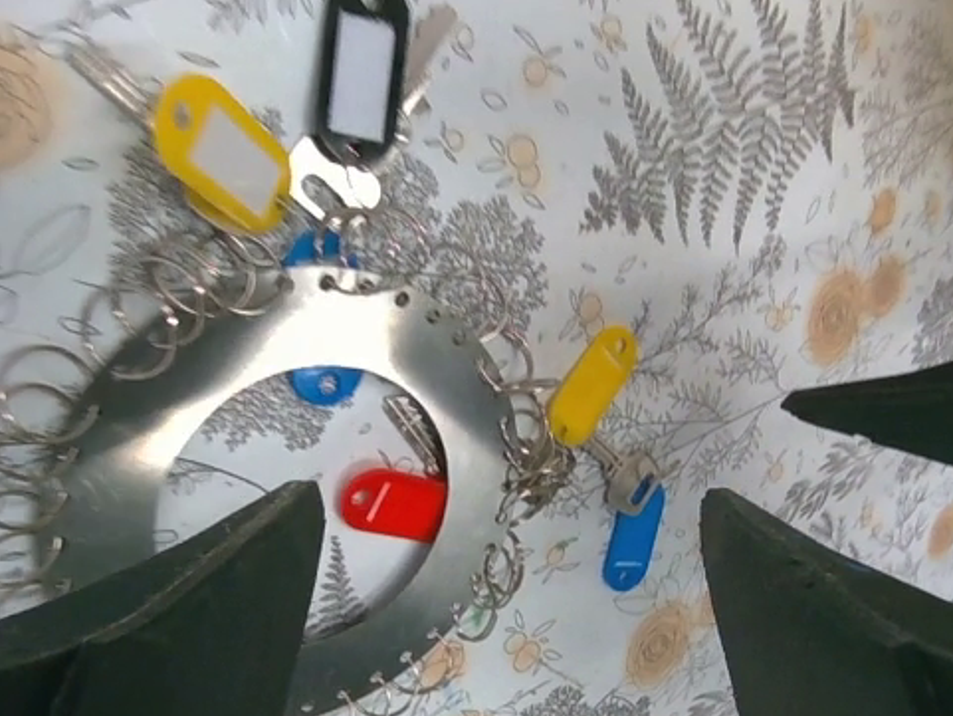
Question: Would the blue key at column 635, row 534 have to shift left in the image to move horizontally toward the red key at column 383, row 500?
Answer: yes

Question: To approach the red key at column 383, row 500 from the side facing the blue key at column 635, row 534, do I come in from the right or left, in the camera view?
Answer: right

